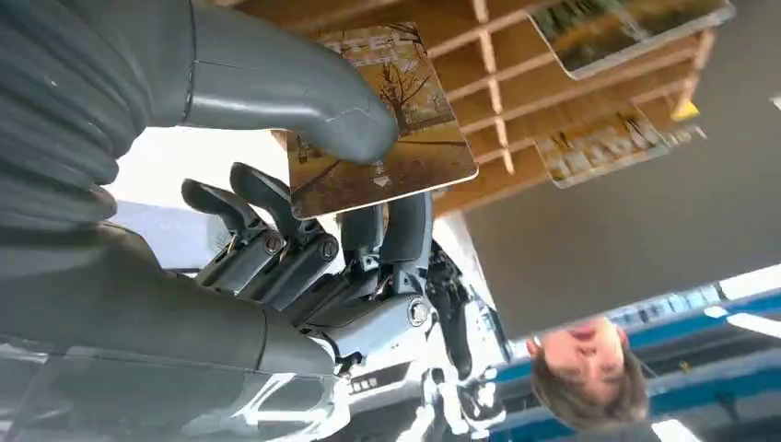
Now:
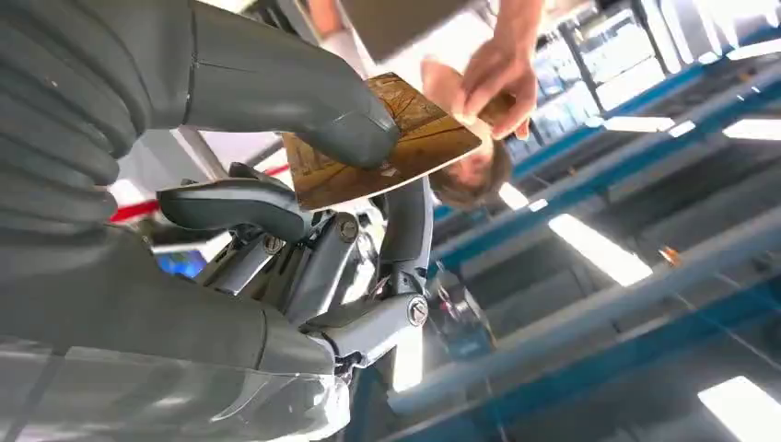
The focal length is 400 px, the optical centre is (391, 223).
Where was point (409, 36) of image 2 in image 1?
[549, 320]
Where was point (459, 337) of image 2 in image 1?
out of view
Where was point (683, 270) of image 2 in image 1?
out of view
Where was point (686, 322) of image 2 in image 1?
out of view
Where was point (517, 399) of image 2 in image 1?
out of view
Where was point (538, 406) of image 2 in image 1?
out of view
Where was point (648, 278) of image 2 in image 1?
out of view
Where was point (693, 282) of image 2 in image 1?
out of view
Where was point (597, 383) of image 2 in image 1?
out of view
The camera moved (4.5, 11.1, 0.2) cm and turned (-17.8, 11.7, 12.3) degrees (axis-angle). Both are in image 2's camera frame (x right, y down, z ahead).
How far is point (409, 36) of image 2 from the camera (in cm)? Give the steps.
Same point in image 1: (549, 320)
Lens distortion: small
Without the rotation = (549, 320) rotated by (17.8, -11.7, -12.3) degrees = (462, 168)
Shift in y = 168 − 36 = 132 px
Pixels from centre = 168 − 223 = -55 px
Depth = (focal length × move down − pixels from centre × move ahead) / shift = (400 × 11.1 − (-55) × 0.2) / 132 = (4440 − (-11)) / 132 = 4451 / 132 = 33.7 cm
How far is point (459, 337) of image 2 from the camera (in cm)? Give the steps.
Same point in image 1: out of view, so can't triangulate
Depth by eye ≈ 243.2 cm
